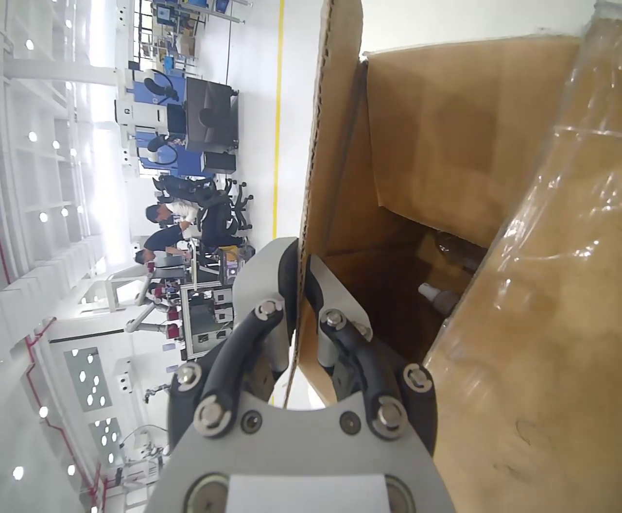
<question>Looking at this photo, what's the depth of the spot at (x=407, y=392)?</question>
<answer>6.9 centimeters.</answer>
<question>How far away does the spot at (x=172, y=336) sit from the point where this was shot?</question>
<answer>335.1 centimeters.</answer>
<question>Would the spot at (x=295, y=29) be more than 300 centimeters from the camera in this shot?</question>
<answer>No.</answer>
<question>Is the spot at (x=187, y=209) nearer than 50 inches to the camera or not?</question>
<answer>No.</answer>
